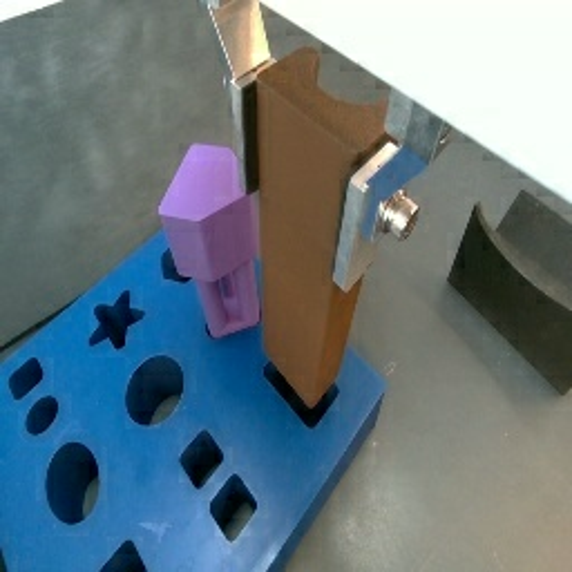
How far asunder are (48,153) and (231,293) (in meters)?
0.23

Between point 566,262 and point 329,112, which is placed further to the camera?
point 566,262

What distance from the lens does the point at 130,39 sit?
370mm

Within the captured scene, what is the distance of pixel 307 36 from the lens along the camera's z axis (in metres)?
0.45

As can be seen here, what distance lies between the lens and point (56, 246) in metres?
0.35

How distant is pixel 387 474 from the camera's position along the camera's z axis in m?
0.27

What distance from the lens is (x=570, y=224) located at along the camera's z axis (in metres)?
0.33

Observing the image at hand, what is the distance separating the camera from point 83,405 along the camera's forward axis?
0.26m

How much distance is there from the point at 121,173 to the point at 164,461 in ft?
0.80

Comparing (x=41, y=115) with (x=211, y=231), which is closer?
(x=211, y=231)

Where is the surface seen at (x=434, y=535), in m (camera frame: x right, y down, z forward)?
(0.110, 0.131, 0.246)

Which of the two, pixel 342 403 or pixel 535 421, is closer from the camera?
pixel 342 403

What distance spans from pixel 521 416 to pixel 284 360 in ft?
0.69

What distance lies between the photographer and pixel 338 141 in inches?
4.39

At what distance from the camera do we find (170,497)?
223 mm

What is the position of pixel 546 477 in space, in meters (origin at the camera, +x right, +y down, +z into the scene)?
(0.200, 0.106, 0.260)

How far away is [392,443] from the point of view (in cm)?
27.8

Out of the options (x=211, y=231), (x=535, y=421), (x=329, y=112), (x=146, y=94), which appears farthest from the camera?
(x=146, y=94)

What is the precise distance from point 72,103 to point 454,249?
41.3 centimetres

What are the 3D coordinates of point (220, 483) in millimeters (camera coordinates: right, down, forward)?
(-38, 95, 225)

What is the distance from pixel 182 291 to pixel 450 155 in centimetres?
36.4

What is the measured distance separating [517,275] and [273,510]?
0.24 m

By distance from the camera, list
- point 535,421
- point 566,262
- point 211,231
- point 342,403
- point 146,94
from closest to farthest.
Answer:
point 211,231, point 342,403, point 535,421, point 566,262, point 146,94
